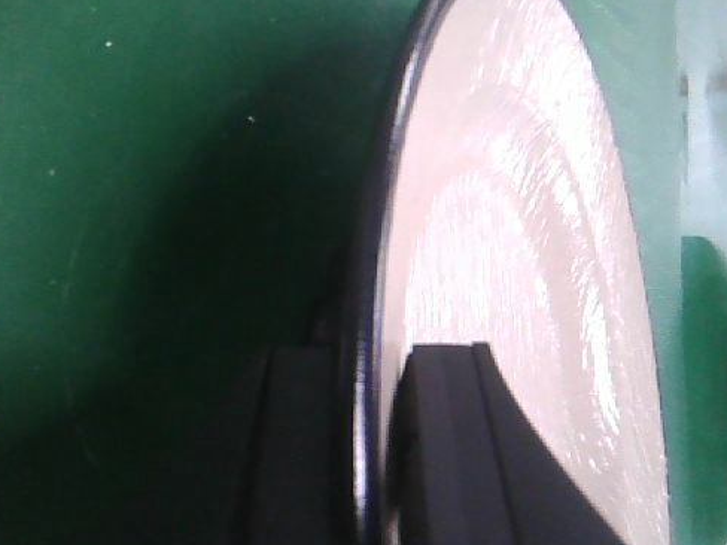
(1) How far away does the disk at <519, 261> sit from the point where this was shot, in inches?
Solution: 8.3 in
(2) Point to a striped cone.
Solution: There isn't a striped cone in this view.
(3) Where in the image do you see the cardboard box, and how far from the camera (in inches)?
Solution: I can't answer that: there isn't a cardboard box in the photo.
